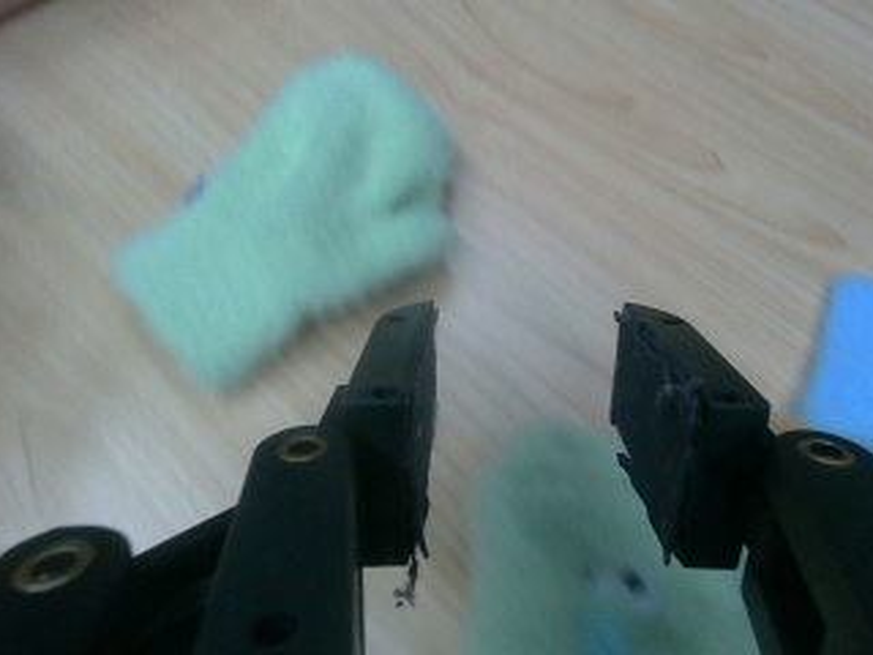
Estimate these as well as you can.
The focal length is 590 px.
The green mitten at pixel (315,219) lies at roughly 177 millimetres from the camera.
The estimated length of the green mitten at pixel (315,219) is 110 millimetres.
